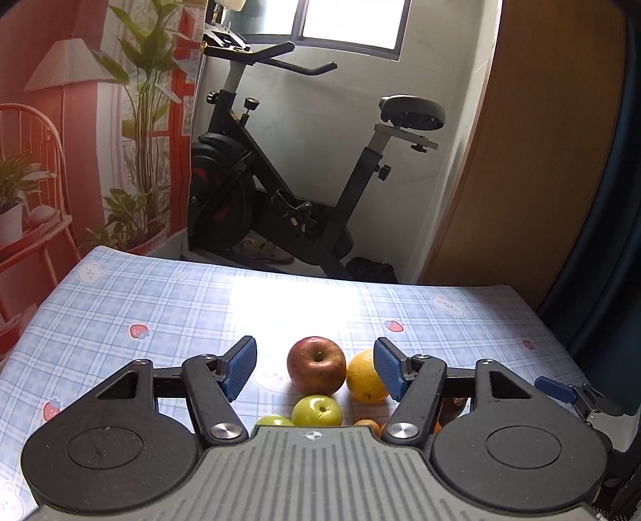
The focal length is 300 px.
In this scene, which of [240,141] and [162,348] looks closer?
[162,348]

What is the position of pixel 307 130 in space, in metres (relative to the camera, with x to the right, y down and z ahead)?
(-0.035, -0.604, 1.197)

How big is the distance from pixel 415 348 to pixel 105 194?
2.895 feet

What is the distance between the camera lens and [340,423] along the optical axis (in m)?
0.253

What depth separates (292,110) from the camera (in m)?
1.173

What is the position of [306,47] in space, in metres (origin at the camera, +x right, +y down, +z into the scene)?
(-0.037, -0.926, 0.992)

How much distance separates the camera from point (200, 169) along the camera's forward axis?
108.4 centimetres

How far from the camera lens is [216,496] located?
0.039 m

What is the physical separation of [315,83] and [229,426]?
4.258 feet

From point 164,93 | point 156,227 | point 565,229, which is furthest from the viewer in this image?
point 156,227

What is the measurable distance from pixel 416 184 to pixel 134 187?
1.060 meters

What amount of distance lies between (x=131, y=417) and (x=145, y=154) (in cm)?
96.6

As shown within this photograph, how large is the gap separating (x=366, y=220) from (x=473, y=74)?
77.3 cm

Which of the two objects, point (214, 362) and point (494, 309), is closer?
point (214, 362)

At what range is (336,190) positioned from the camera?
1.284m

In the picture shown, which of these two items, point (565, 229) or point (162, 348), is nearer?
point (162, 348)

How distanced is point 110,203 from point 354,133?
3.108ft

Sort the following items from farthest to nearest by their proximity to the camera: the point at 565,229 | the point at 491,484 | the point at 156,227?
the point at 156,227, the point at 565,229, the point at 491,484

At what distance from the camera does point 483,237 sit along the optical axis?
1.869 feet

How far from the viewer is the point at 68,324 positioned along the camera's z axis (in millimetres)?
299

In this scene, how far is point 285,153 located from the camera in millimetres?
1273

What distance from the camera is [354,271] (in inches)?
51.29

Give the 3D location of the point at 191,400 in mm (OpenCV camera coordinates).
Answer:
(-34, 36, 72)
